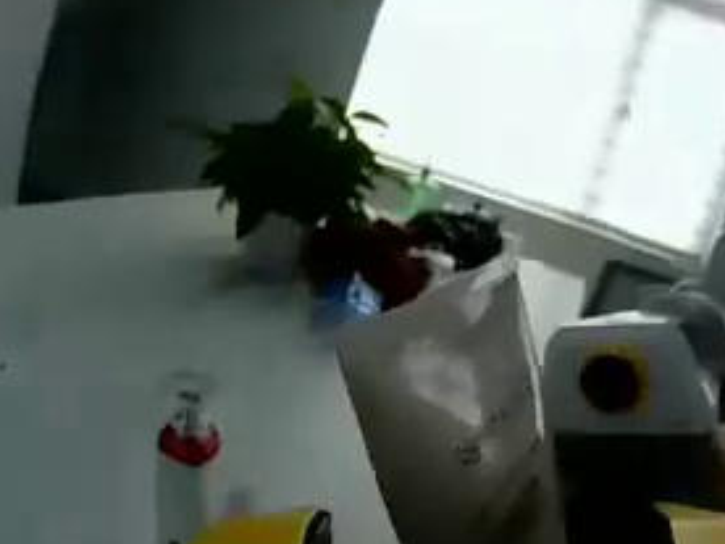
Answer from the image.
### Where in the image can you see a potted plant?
[287, 164]

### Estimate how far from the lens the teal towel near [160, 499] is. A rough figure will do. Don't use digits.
teal towel not visible

